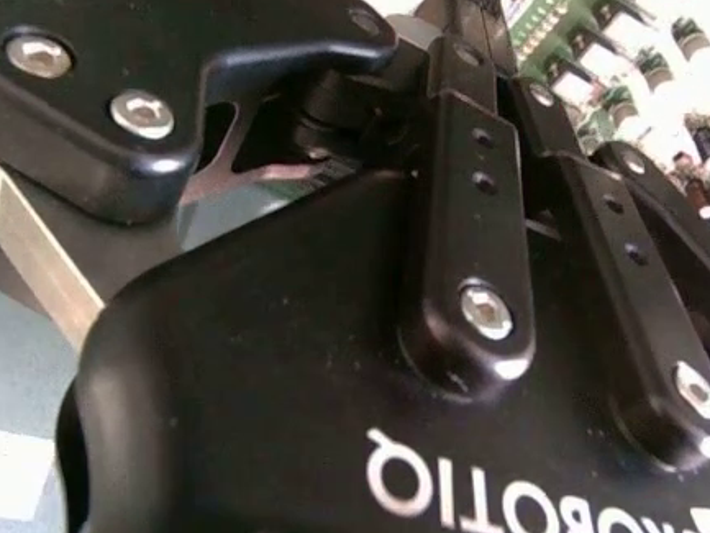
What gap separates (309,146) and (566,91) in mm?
101

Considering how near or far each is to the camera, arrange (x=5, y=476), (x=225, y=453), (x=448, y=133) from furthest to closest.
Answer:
(x=5, y=476) → (x=448, y=133) → (x=225, y=453)

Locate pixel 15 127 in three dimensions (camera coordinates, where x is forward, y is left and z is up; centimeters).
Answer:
(6.7, 3.5, 1.4)

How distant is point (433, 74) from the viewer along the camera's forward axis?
0.102 m

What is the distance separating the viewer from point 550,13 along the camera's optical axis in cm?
16.5

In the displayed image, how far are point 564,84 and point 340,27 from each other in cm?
9.5

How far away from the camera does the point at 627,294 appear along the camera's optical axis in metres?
0.074

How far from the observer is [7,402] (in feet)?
0.478

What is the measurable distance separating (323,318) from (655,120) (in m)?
0.163

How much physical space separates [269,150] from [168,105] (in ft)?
0.100

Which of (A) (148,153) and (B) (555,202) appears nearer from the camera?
(A) (148,153)

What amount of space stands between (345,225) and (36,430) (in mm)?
107

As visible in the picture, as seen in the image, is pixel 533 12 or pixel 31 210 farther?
pixel 533 12

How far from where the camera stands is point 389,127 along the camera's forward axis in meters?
0.106

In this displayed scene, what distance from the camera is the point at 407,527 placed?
0.051 meters

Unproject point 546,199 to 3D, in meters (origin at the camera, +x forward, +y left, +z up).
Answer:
(0.094, -0.028, 0.010)

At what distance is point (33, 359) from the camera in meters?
0.154

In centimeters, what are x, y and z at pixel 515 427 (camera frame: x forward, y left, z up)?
(6.2, -1.5, -1.5)

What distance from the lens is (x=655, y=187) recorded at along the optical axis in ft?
0.353

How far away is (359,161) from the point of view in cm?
10.6

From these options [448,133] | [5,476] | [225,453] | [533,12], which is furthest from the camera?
[533,12]
